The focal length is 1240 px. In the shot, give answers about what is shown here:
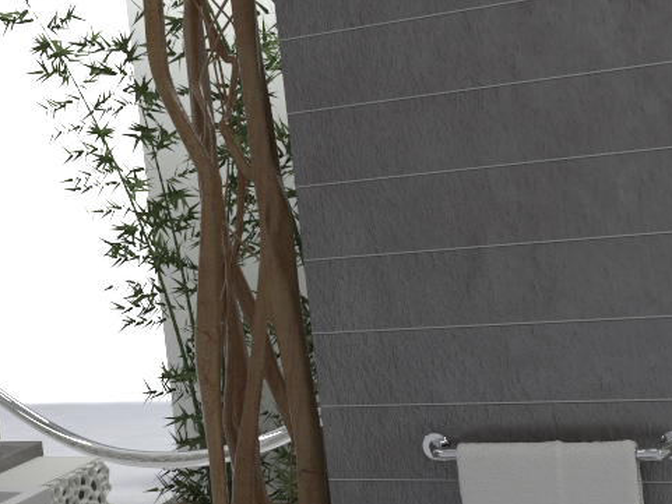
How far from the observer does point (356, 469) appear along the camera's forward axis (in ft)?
7.40

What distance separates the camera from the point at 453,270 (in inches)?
84.7

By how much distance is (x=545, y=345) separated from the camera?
2109 mm

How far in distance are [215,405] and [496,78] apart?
2.77 ft

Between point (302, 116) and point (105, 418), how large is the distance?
25.7 ft

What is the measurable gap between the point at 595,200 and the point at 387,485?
624mm

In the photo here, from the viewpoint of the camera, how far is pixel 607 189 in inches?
80.5

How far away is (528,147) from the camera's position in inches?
82.0

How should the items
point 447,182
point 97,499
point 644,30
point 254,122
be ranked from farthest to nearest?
1. point 97,499
2. point 254,122
3. point 447,182
4. point 644,30

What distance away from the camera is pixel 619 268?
2.05 meters

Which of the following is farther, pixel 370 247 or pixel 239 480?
pixel 239 480

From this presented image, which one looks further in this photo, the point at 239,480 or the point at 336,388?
the point at 239,480

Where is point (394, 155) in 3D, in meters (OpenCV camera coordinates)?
(0.10, -0.17, 2.17)

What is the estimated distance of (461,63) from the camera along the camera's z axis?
2.11 m

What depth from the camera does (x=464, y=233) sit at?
214 cm

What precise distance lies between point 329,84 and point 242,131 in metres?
3.67

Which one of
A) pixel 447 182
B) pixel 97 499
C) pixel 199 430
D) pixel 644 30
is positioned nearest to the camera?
pixel 644 30

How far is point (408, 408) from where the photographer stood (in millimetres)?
2209

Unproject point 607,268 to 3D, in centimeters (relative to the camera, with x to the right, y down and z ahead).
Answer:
(44, 3, 206)

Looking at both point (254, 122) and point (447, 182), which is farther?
point (254, 122)

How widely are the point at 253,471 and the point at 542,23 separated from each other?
1050 millimetres

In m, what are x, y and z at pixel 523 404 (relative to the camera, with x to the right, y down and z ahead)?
(0.31, 0.25, 2.13)

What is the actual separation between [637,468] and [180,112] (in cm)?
104
